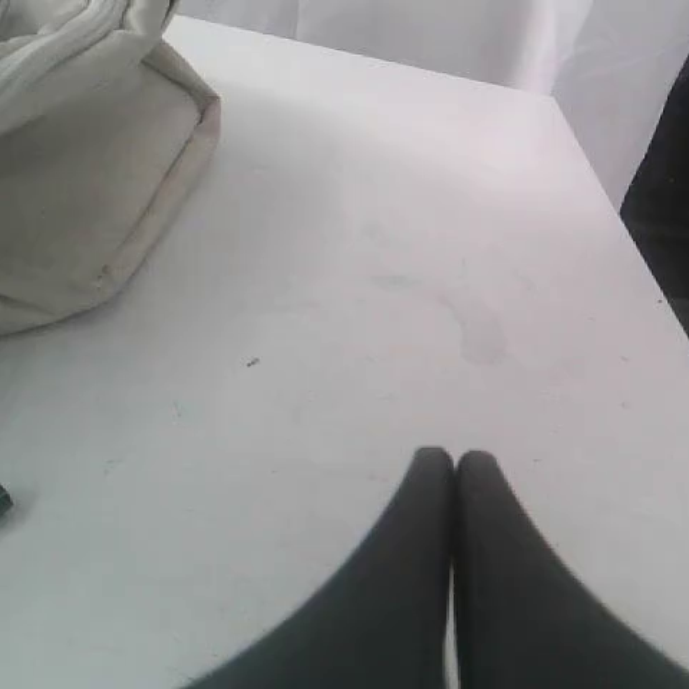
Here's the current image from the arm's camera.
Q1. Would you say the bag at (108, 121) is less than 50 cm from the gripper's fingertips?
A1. Yes

